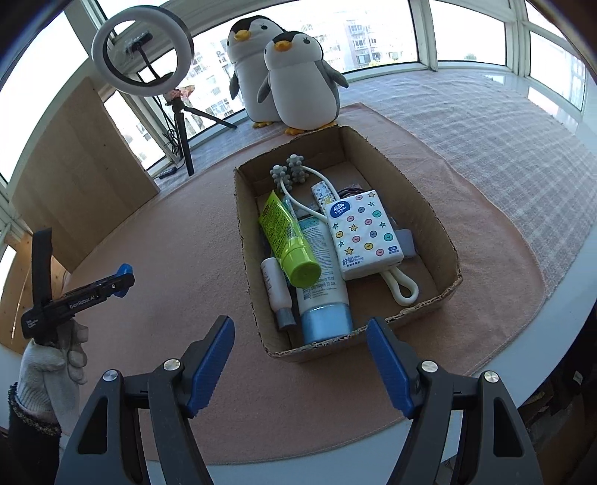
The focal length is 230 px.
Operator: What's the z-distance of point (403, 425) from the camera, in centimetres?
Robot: About 15.0 centimetres.
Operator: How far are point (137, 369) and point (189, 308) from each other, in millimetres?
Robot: I'd say 143 millimetres.
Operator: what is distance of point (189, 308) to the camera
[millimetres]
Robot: It's 282 millimetres away.
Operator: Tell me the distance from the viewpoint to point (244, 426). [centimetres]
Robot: Roughly 18.6 centimetres.
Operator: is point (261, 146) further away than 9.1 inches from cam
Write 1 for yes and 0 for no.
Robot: 1
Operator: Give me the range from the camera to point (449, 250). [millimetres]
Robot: 159 millimetres.
